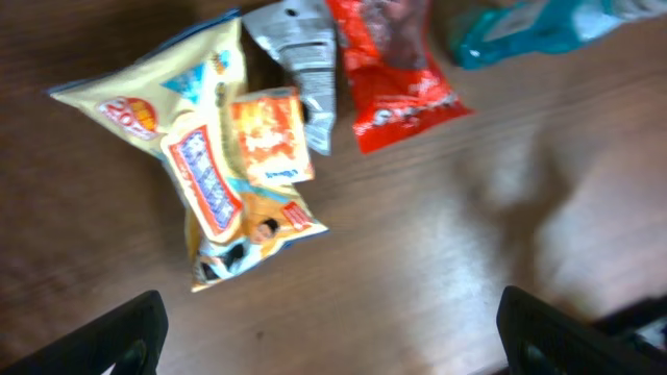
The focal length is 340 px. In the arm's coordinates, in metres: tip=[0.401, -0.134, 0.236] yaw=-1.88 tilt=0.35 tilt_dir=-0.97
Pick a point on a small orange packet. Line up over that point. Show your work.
Small orange packet: pixel (267, 115)
Where the gripper would land: (281, 184)
Offset right in the image ≈ -0.011 m
Offset up in the image ≈ 0.057 m
Image right, in the arm's axes = (cos(yaw), sin(yaw)) = (cos(-1.88), sin(-1.88)) = (-0.304, -0.953)
Image up, in the arm's axes = (-sin(yaw), cos(yaw)) = (0.953, -0.304)
Move = offset right · image right + offset up · image up = -0.011 · (-0.304, -0.953) + 0.057 · (0.953, -0.304) = (0.058, -0.007) m
New position = tip + move = (0.401, -0.134) + (0.058, -0.007) = (0.459, -0.141) m
Distance to move = √(0.058² + (-0.007)²) = 0.058 m
Lined up before moving (within 0.02 m)? 0.058 ≥ 0.02, so no
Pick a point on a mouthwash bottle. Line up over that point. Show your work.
Mouthwash bottle: pixel (549, 26)
Where the gripper would land: (281, 184)
Offset right in the image ≈ 0.180 m
Offset up in the image ≈ 0.119 m
Image right, in the arm's axes = (cos(yaw), sin(yaw)) = (cos(-1.88), sin(-1.88)) = (-0.304, -0.953)
Image up, in the arm's axes = (-sin(yaw), cos(yaw)) = (0.953, -0.304)
Move = offset right · image right + offset up · image up = 0.180 · (-0.304, -0.953) + 0.119 · (0.953, -0.304) = (0.059, -0.208) m
New position = tip + move = (0.401, -0.134) + (0.059, -0.208) = (0.460, -0.342) m
Distance to move = √(0.059² + (-0.208)²) = 0.216 m
Lined up before moving (within 0.02 m)? 0.216 ≥ 0.02, so no
